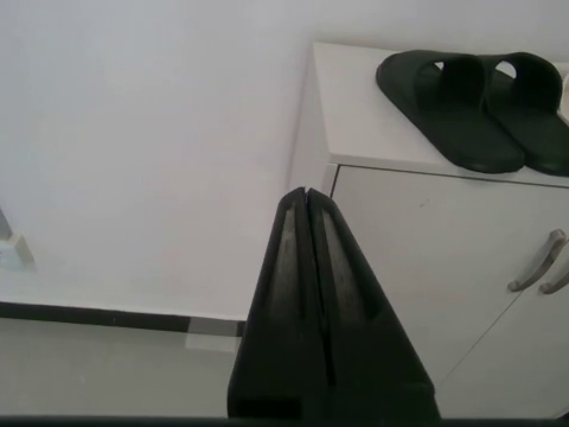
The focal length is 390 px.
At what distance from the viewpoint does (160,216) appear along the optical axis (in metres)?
0.778

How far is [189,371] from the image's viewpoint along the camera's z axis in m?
0.977

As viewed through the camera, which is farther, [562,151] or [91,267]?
[91,267]

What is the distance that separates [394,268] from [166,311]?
0.732 metres

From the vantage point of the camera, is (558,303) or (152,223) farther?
(152,223)

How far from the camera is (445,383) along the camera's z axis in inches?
25.40

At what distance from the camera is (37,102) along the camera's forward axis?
0.617m

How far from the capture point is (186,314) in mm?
1008

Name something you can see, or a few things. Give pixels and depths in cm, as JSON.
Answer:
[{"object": "cabinet", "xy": [454, 261], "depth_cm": 43.4}]

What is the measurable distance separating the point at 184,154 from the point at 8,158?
0.324 m

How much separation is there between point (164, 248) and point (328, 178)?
0.591 metres

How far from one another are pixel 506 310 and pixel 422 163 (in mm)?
287

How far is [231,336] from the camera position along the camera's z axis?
1.037 m

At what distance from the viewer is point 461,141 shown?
0.356 meters

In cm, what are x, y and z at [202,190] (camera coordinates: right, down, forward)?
(-16.0, -4.4, 73.6)

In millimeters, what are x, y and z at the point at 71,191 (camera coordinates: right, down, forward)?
(-416, -43, 734)

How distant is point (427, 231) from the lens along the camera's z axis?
0.401 meters

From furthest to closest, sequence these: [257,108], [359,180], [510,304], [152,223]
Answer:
[152,223], [257,108], [510,304], [359,180]
